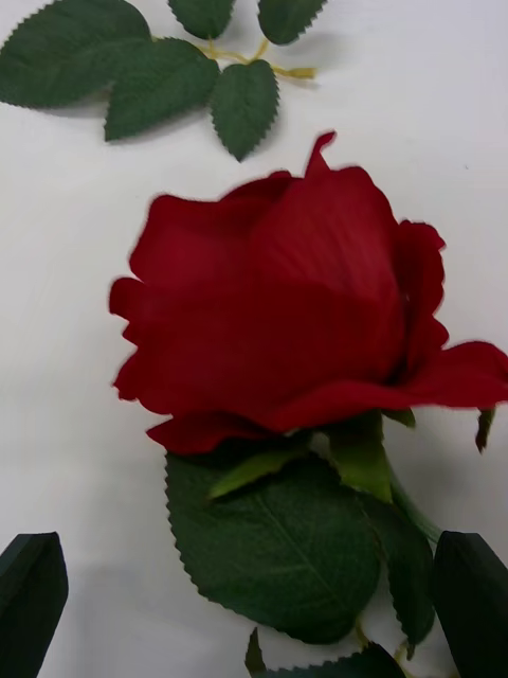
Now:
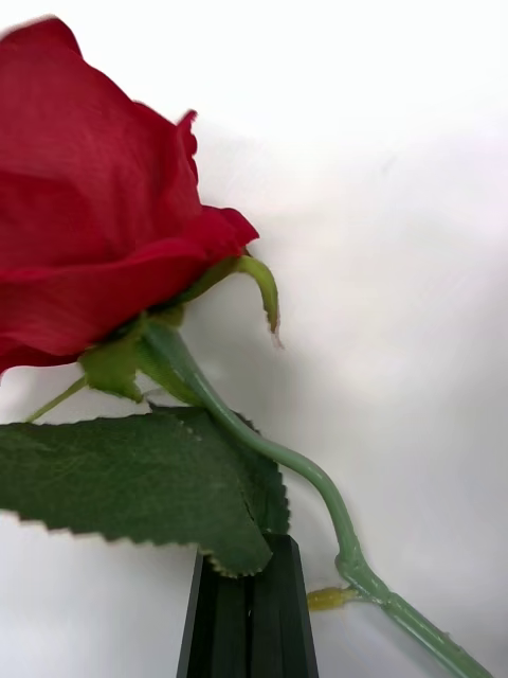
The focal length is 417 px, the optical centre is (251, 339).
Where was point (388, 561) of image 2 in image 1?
out of view
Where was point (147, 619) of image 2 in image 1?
out of view
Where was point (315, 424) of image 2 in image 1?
out of view
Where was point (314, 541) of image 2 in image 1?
out of view
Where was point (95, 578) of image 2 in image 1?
out of view
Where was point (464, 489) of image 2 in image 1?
out of view
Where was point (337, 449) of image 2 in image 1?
out of view
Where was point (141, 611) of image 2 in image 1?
out of view
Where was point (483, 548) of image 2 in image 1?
out of view
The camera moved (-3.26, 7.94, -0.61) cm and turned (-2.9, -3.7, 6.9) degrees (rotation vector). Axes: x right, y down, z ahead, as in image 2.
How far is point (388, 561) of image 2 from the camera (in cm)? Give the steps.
Match in image 1: out of view, so can't triangulate
Depth: about 10.6 cm
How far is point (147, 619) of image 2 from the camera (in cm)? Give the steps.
Match in image 1: out of view, so can't triangulate
Depth: about 10.7 cm
